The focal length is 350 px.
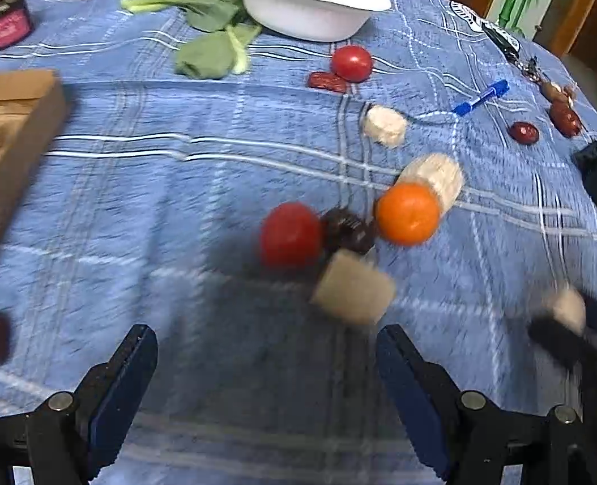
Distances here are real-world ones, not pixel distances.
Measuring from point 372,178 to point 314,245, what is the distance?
0.248ft

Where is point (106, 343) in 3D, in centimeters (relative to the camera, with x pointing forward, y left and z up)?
(13.3, 8.4, -4.5)

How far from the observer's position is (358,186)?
19.8cm

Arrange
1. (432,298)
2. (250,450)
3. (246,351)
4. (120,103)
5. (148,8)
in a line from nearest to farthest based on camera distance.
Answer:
(250,450)
(246,351)
(432,298)
(120,103)
(148,8)

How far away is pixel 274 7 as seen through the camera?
237 millimetres

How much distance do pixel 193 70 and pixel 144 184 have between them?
10.7 cm

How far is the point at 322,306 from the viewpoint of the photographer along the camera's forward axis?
0.488 feet

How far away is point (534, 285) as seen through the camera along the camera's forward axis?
0.602 feet

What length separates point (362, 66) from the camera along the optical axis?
0.238 m

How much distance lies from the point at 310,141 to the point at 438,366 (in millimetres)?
156

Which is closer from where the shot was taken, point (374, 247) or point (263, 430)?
point (263, 430)

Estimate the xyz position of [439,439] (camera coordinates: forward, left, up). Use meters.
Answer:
(0.066, -0.033, -0.045)

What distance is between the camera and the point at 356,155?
210 millimetres

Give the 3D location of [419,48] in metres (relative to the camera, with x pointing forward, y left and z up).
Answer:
(0.305, -0.130, 0.198)

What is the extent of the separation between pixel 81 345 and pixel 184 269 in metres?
0.062

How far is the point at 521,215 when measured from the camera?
211 mm

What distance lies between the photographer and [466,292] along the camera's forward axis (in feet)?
0.572

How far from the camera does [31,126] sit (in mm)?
153

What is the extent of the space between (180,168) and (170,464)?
15.1 cm

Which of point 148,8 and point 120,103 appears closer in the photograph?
point 120,103

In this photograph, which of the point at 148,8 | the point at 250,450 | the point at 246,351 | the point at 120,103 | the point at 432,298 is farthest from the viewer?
the point at 148,8

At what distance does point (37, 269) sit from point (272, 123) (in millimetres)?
165

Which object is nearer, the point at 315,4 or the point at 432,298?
the point at 432,298
